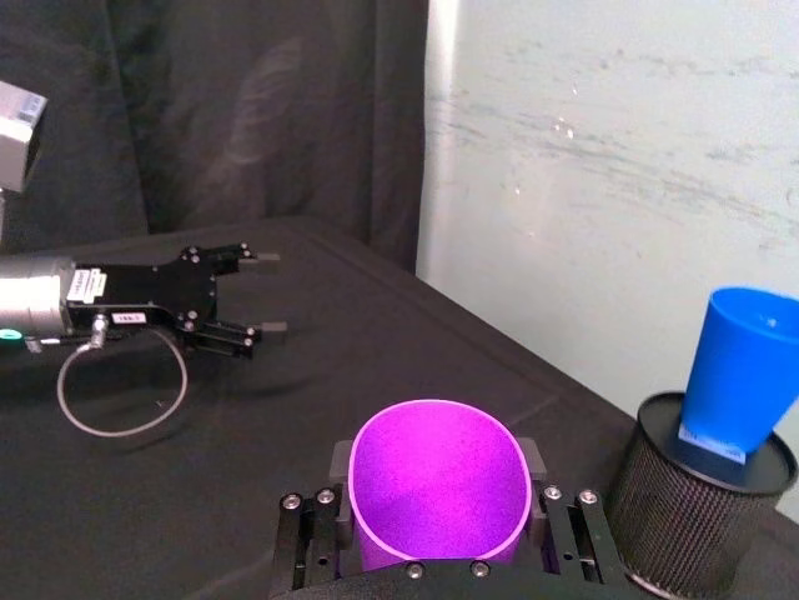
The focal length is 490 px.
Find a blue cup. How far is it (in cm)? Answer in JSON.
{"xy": [744, 374], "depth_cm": 25.6}
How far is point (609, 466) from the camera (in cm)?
39.4
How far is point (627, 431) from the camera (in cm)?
43.0
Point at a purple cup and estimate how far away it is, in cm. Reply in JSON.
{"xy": [440, 475], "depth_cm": 16.9}
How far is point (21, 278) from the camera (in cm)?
32.9
